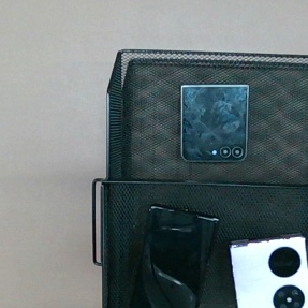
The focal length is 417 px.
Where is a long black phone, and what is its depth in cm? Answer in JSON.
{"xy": [170, 280], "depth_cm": 42.5}
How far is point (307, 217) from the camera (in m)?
0.55
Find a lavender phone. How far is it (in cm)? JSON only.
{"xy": [271, 280], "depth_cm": 41.6}
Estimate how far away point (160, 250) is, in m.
0.42
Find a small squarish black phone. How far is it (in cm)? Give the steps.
Position in the image: (216, 122)
Opposite edges: (180, 124), (247, 124)
Span in the image = 247 − 180 = 67 px
True span ≈ 7.8 cm
Depth = focal length × true span / span in the image = 417 × 7.8 / 67 = 48.5 cm
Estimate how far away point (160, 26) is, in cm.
51.4
